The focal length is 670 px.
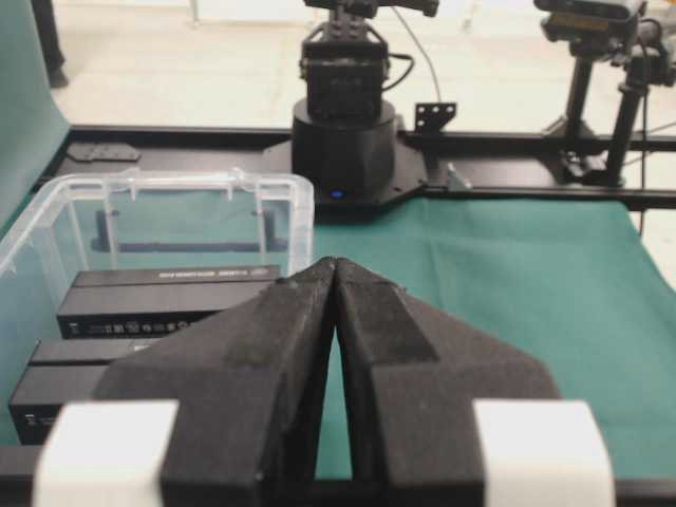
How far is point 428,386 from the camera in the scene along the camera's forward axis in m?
0.083

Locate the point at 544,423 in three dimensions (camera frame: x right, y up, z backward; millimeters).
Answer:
(24, -19, -74)

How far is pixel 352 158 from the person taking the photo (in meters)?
0.689

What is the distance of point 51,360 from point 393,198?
410 millimetres

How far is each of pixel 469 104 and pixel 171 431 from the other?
2.245m

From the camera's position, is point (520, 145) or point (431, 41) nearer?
point (520, 145)

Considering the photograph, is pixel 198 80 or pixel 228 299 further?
pixel 198 80

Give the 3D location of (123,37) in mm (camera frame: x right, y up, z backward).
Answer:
(-859, 891, -2827)

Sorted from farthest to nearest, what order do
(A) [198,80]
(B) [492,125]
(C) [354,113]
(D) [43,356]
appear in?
(A) [198,80] > (B) [492,125] > (C) [354,113] > (D) [43,356]

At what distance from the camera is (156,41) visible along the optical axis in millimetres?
2794

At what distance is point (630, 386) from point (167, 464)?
0.498 metres

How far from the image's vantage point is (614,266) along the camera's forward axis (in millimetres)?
628

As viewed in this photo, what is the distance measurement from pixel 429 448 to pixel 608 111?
2269 millimetres

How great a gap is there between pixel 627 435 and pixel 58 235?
16.02 inches

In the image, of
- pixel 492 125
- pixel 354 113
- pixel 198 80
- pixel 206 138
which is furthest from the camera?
pixel 198 80

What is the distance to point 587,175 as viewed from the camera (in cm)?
77.1

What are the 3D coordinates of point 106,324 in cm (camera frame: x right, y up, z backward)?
(-13.6, -4.7, -41.3)

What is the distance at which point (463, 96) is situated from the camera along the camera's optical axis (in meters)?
2.271

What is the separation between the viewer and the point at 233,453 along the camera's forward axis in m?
0.072

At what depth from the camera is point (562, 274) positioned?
61.5 cm

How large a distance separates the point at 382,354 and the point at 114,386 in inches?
1.40

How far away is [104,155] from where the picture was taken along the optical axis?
0.799 meters

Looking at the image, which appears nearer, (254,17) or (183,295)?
(183,295)
